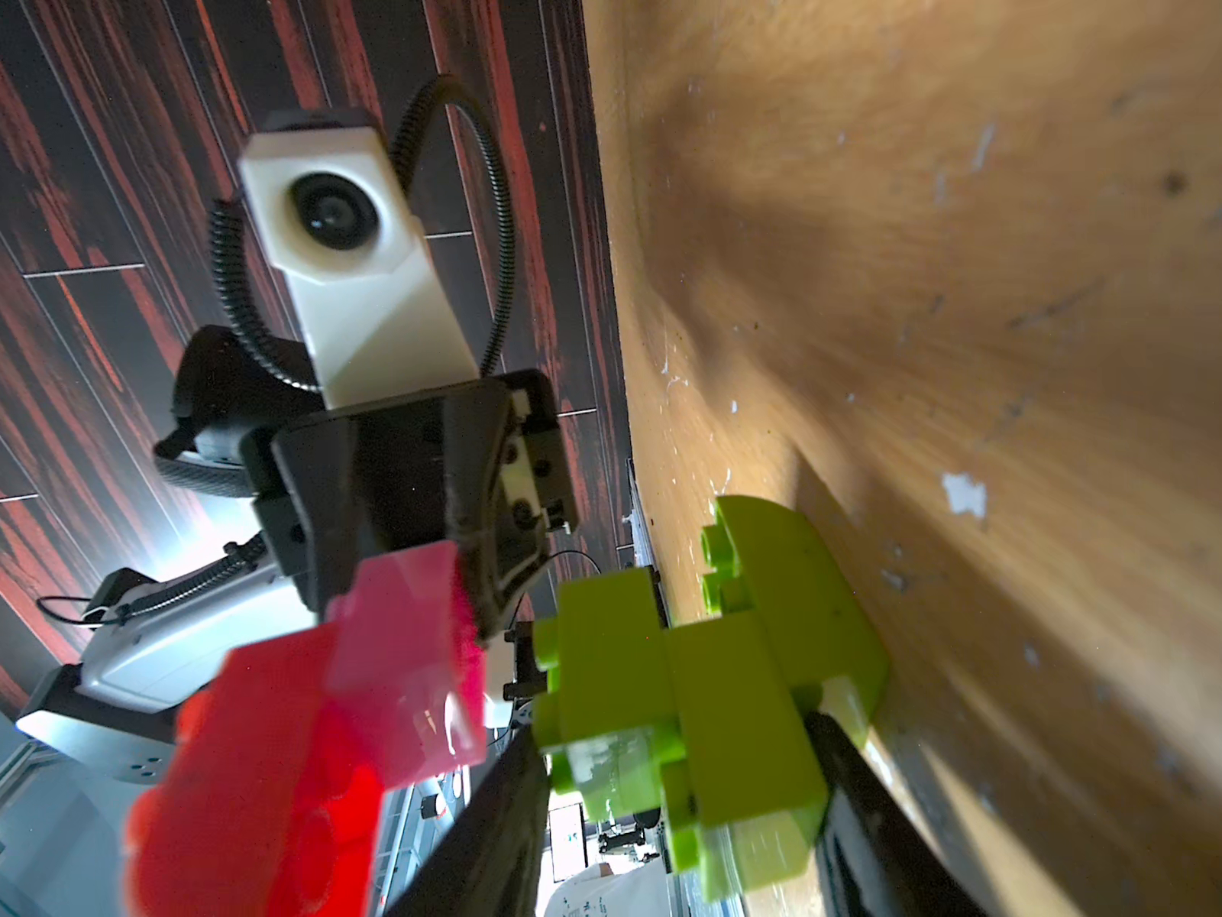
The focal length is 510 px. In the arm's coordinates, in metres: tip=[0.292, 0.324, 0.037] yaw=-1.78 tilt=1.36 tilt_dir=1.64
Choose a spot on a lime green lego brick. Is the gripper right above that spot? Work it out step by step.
Lime green lego brick: at (848, 651)
Going straight down, the gripper lands at: (665, 747)
Error right in the image: about 0.000 m
Error up in the image: about 0.021 m
Image right, in the arm's axes = (cos(yaw), sin(yaw)) = (cos(-1.78), sin(-1.78)) = (-0.208, -0.978)
Image up, in the arm's axes = (-sin(yaw), cos(yaw)) = (0.978, -0.208)
Move = error right * image right + error up * image up = 0.000 * (-0.208, -0.978) + 0.021 * (0.978, -0.208) = (0.021, -0.004) m
Target = tip + move = (0.292, 0.324) + (0.021, -0.004) = (0.313, 0.320) m
Length of the move = sqrt(0.021^2 + (-0.004)^2) = 0.021 m
Lined up (within 0.02 m)? 0.021 >= 0.02, so no
